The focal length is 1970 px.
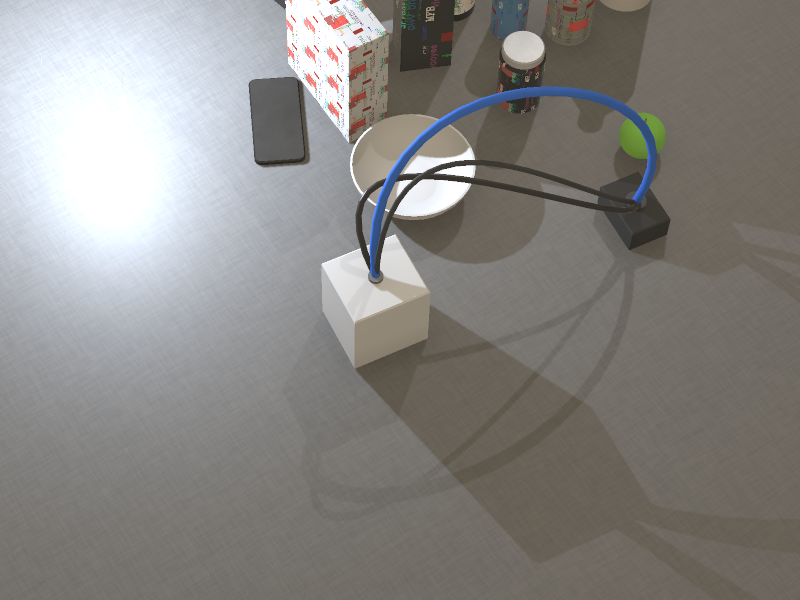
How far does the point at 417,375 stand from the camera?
258.2 cm

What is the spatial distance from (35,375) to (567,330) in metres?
0.70

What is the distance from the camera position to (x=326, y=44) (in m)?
2.67

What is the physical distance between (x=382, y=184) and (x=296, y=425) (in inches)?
12.95

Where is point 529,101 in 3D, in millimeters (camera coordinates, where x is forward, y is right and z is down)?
(2785, 183, -280)

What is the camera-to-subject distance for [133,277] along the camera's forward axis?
8.702ft

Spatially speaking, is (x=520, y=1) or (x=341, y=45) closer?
(x=341, y=45)

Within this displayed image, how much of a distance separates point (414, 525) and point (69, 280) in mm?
584

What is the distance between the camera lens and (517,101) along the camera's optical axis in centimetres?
278.0

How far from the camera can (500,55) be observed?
2.74m

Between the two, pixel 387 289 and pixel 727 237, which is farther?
pixel 727 237

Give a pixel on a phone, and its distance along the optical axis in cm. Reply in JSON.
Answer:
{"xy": [276, 121], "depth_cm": 278.5}

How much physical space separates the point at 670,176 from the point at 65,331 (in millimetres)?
862

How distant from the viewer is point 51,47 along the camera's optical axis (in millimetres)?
2857

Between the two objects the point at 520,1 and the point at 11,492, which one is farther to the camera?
the point at 520,1

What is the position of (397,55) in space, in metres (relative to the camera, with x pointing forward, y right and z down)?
(2.848, -0.004, -0.353)

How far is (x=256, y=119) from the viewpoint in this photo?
9.140ft

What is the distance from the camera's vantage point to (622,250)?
2691 millimetres

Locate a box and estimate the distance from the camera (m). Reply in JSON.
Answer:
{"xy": [340, 60], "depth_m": 2.648}
